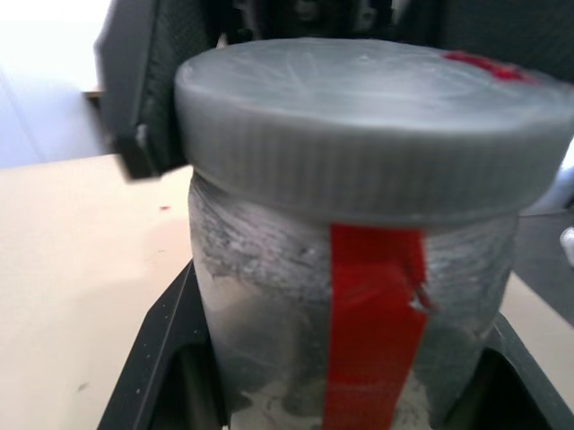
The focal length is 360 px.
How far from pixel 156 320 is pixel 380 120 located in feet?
0.166

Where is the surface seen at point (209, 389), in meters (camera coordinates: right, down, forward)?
(-0.014, 0.031, 0.063)

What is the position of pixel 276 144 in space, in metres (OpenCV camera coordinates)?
(-0.001, -0.010, 0.051)

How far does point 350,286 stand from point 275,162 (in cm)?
2.3

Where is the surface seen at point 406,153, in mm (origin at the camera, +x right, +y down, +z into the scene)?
(17, -9, 49)

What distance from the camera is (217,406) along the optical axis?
0.213ft

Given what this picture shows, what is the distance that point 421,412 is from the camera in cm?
6.1

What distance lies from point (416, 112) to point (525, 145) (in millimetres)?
17

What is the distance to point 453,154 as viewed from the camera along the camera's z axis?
49 mm

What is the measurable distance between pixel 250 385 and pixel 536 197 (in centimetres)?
5.7

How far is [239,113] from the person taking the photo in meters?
0.052

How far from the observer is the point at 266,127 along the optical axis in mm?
51

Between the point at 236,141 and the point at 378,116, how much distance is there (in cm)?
2.1

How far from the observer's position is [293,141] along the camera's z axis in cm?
5.1

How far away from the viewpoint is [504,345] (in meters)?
0.062

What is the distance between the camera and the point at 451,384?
0.200 ft

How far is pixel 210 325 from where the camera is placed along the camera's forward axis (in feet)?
0.200
